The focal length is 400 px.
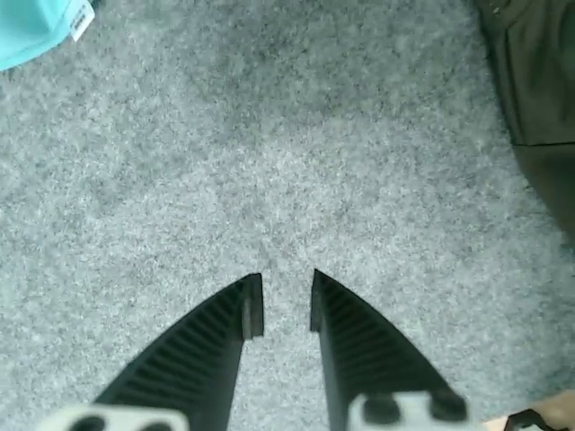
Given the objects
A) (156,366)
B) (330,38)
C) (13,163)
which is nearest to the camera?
(156,366)

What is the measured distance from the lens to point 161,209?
0.638ft

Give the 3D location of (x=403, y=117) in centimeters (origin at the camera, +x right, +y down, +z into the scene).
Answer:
(5.1, -4.3, 17.6)

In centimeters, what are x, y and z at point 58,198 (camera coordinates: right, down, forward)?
(-10.9, -0.9, 19.5)

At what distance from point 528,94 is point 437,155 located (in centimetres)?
4.1

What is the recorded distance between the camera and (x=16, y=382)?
23.7cm

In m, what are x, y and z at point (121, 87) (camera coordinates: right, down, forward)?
(-0.071, -0.056, 0.176)

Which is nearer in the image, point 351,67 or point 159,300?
point 351,67

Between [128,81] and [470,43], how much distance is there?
14.4 centimetres

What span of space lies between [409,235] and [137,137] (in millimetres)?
135

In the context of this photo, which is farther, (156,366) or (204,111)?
(204,111)

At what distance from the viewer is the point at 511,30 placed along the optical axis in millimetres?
158

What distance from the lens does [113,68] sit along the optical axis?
174 mm

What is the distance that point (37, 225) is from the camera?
0.200m

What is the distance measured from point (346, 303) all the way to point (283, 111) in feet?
0.311

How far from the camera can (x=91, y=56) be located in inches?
6.79

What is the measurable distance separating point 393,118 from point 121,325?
175 mm

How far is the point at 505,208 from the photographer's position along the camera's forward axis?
19.0cm

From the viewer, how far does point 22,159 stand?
19.0 centimetres

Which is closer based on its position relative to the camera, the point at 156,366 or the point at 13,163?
the point at 156,366

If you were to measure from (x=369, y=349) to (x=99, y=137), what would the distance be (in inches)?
6.02

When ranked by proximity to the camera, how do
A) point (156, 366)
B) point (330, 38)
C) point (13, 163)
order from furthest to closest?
point (13, 163), point (330, 38), point (156, 366)

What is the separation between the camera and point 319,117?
0.580 ft
